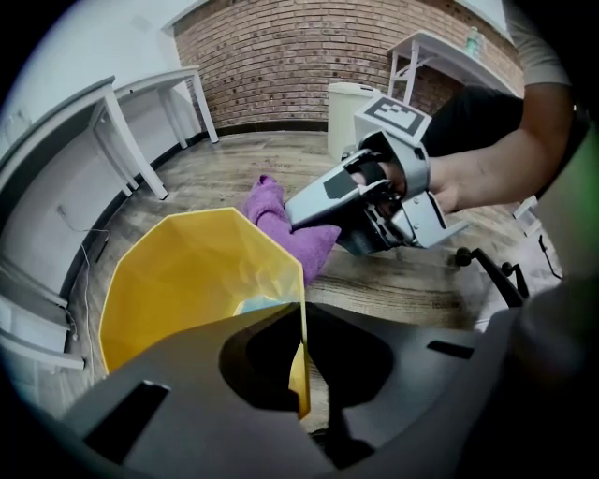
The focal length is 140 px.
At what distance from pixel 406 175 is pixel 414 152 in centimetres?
2.6

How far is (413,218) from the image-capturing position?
0.103m

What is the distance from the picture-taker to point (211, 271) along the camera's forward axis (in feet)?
0.575

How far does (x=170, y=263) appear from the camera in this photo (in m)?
0.137

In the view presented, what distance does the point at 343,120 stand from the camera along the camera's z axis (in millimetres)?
579

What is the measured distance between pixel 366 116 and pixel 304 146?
37.69 inches

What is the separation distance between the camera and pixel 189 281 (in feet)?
0.502

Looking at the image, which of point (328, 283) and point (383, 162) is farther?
point (328, 283)

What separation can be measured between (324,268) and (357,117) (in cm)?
35.7

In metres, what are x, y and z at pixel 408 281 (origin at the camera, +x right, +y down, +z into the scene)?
(0.332, 0.140, 0.354)

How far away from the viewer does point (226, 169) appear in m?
0.766

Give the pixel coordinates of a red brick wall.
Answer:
(300,47)

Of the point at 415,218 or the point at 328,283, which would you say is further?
the point at 328,283

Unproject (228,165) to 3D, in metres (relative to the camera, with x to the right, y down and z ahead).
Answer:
(-0.453, -0.453, 0.800)

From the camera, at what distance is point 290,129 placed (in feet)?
3.744

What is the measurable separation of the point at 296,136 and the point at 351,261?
113.6 centimetres

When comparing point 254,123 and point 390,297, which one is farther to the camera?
point 254,123

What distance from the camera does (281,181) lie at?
0.646m
